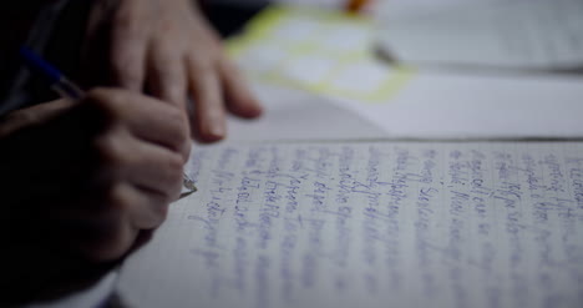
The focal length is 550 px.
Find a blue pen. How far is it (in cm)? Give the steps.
Location: (74, 92)
Endpoints: (20, 49), (194, 191)
Size in pixels = sqrt((194 - 20)^2 + (191 - 49)^2) = 225 px
Actual size: about 12.5 cm
Distance from the camera = focal length * actual size / size in pixels = 550 * 12.5 / 225 = 30.6 cm
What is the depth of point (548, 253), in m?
0.256
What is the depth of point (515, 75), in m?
0.404
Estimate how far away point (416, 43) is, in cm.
44.6
